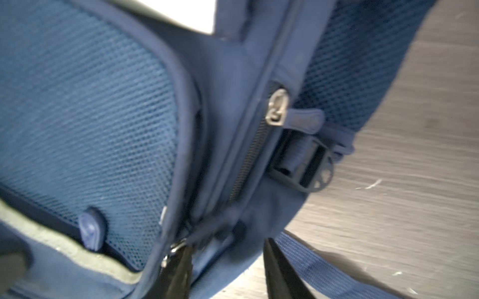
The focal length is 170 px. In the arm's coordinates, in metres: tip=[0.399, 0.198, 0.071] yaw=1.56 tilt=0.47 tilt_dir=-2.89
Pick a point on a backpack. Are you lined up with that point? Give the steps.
Backpack: at (173, 134)
Spot straight below the gripper: (241, 211)
Error right in the picture: about -0.016 m
Error up in the picture: about 0.056 m
Picture right, in the arm's axes = (cos(yaw), sin(yaw)) = (cos(1.56), sin(1.56)) = (0.011, 1.000)
Picture up, in the arm's axes = (-sin(yaw), cos(yaw)) = (-1.000, 0.011)
Move = error right * picture right + error up * picture up = -0.016 * (0.011, 1.000) + 0.056 * (-1.000, 0.011) = (-0.056, -0.015) m
New position = tip + move = (0.399, 0.198) + (-0.056, -0.015) = (0.343, 0.183) m
Distance to move = sqrt((-0.056)^2 + (-0.015)^2) = 0.058 m
Lined up (within 0.02 m)? 0.058 >= 0.02, so no
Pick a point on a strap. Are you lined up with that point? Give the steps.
Strap: at (323, 276)
Spot straight below the gripper: (241, 211)
Error right in the picture: about 0.069 m
Error up in the picture: about -0.048 m
Picture right, in the arm's axes = (cos(yaw), sin(yaw)) = (cos(1.56), sin(1.56)) = (0.011, 1.000)
Picture up, in the arm's axes = (-sin(yaw), cos(yaw)) = (-1.000, 0.011)
Move = error right * picture right + error up * picture up = 0.069 * (0.011, 1.000) + (-0.048) * (-1.000, 0.011) = (0.049, 0.068) m
New position = tip + move = (0.399, 0.198) + (0.049, 0.068) = (0.448, 0.266) m
Distance to move = sqrt(0.049^2 + 0.068^2) = 0.084 m
Lined up (within 0.02 m)? 0.084 >= 0.02, so no
